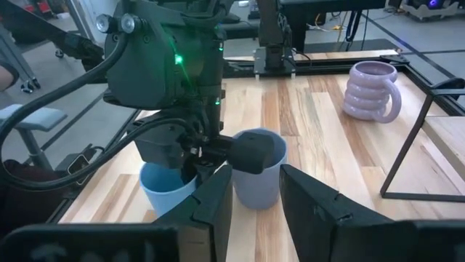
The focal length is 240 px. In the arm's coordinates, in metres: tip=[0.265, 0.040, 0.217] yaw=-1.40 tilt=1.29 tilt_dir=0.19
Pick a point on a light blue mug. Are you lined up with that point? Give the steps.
Light blue mug: at (160, 179)
Where the gripper would land if it went straight down: below the image
Gap right in the image ≈ -0.130 m
Gap up in the image ≈ 0.164 m
Image right, in the arm's axes = (cos(yaw), sin(yaw)) = (cos(-1.40), sin(-1.40)) = (0.170, -0.985)
Image up, in the arm's axes = (-sin(yaw), cos(yaw)) = (0.985, 0.170)
Move = gap right × image right + gap up × image up = -0.130 × (0.170, -0.985) + 0.164 × (0.985, 0.170) = (0.139, 0.156) m
Target = tip + move = (0.265, 0.040) + (0.139, 0.156) = (0.404, 0.196) m
Distance to move = √(0.139² + 0.156²) = 0.209 m
Lined up (within 0.02 m)? 0.209 ≥ 0.02, so no
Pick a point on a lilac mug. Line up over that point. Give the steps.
Lilac mug: at (372, 86)
Where the gripper would land if it went straight down: below the image
Gap right in the image ≈ 0.252 m
Gap up in the image ≈ 0.345 m
Image right, in the arm's axes = (cos(yaw), sin(yaw)) = (cos(-1.40), sin(-1.40)) = (0.170, -0.985)
Image up, in the arm's axes = (-sin(yaw), cos(yaw)) = (0.985, 0.170)
Move = gap right × image right + gap up × image up = 0.252 × (0.170, -0.985) + 0.345 × (0.985, 0.170) = (0.383, -0.190) m
Target = tip + move = (0.265, 0.040) + (0.383, -0.190) = (0.648, -0.150) m
Distance to move = √(0.383² + (-0.190)²) = 0.428 m
Lined up already (within 0.02 m)? 0.428 ≥ 0.02, so no
